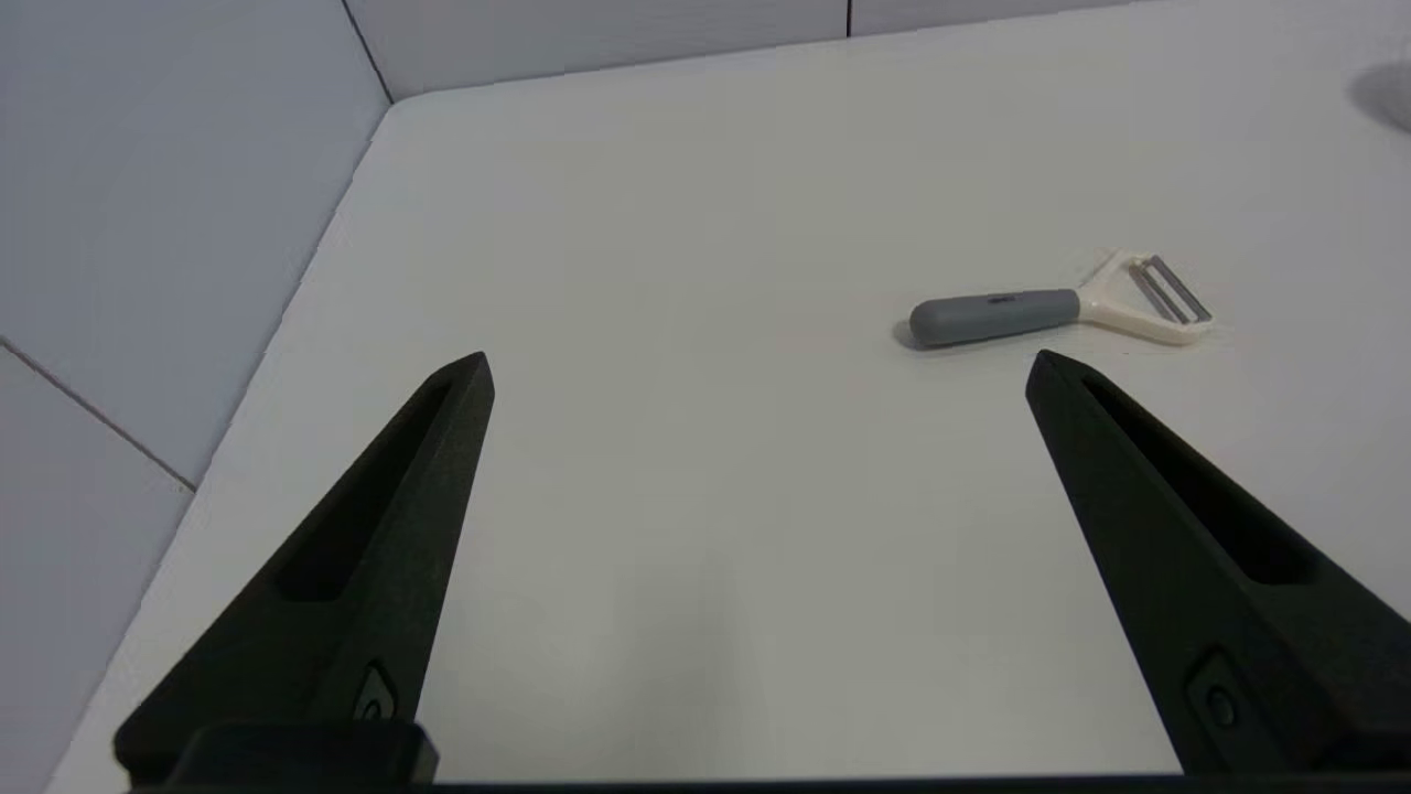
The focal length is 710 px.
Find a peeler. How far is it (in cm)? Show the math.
Location: (972, 318)
Edge pixels: (945, 298), (1195, 296)
Apparent size = sqrt((1195 - 945)**2 + (298 - 296)**2) = 250 px
True size ~ 13.2 cm
Depth = focal length * true size / apparent size = 710 * 13.2 / 250 = 37.5 cm
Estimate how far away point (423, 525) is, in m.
0.09
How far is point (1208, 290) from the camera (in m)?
0.38
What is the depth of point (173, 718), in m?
0.06
